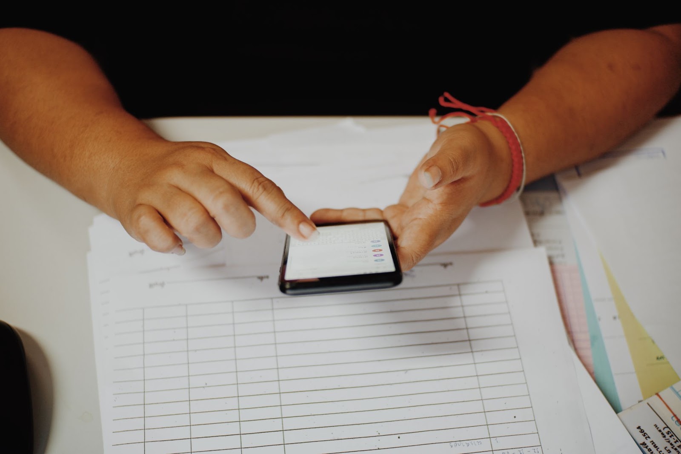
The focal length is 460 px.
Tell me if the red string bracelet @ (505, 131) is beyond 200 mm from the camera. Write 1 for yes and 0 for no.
1
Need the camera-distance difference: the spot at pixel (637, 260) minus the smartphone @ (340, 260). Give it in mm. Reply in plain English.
Along the optical axis, the spot at pixel (637, 260) lies beyond the smartphone @ (340, 260) by 80 mm.
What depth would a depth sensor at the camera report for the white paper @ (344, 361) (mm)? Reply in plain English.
In camera coordinates, the white paper @ (344, 361) has a depth of 297 mm.
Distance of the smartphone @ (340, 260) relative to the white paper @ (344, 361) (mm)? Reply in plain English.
In the real scene, the white paper @ (344, 361) and the smartphone @ (340, 260) are separated by 78 mm, point to point.
